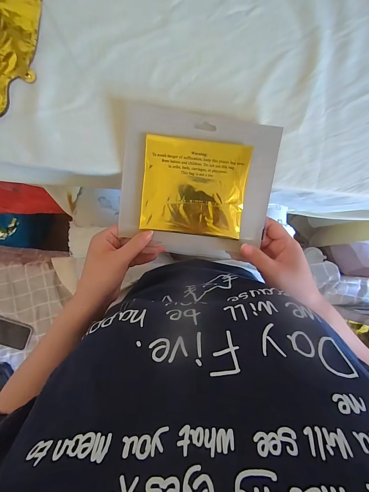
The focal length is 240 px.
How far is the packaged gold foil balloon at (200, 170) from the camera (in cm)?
30.6
